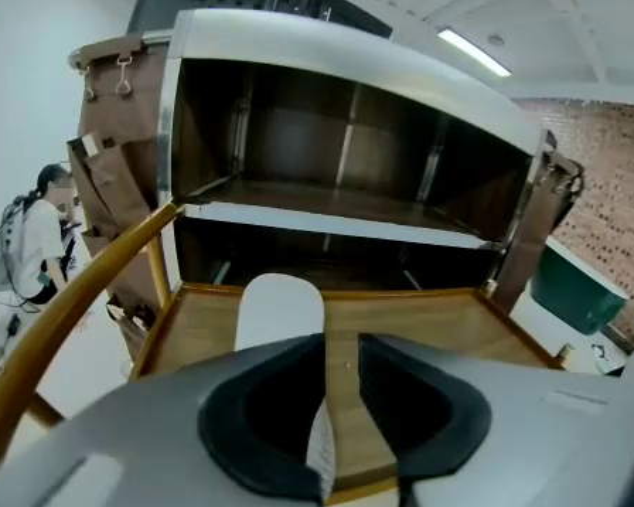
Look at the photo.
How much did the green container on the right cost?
Can't tell from the photo.

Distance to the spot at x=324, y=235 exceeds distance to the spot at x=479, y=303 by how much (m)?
0.43 m

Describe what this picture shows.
A gripper reaches over a wood-framed surface in front of a dark-lined open cabinet with brown fabric pockets on its side, with a person at the left and a green bin at the right.

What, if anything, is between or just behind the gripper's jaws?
A flat white object with a rounded end, like a slipper or shoe sole, is there, though it's unclear whether the jaws are touching it.

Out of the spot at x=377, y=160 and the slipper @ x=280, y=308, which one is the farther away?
The spot at x=377, y=160

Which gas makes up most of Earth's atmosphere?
Nitrogen

